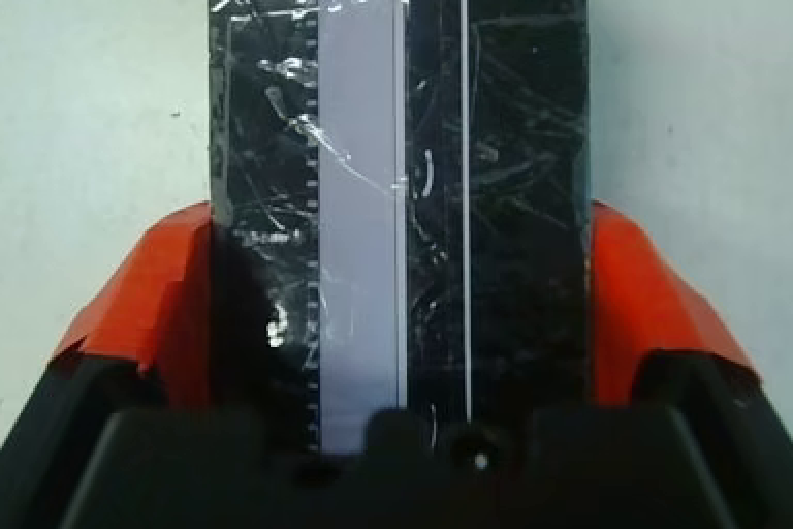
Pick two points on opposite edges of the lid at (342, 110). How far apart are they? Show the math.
Real span ~ 6.3 cm
Opposite edges: (210, 113), (584, 105)
Span in pixels = sqrt((584 - 210)**2 + (113 - 105)**2) = 374 px
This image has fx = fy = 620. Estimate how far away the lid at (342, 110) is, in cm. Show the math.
Depth = focal length * real span / span in pixels = 620 * 6.3 / 374 = 10.4 cm
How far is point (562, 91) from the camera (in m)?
0.100
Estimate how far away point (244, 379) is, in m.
0.106
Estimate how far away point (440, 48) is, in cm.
10.3
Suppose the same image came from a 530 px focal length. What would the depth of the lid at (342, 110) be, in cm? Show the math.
Depth = focal length * real span / span in pixels = 530 * 6.3 / 374 = 8.9 cm
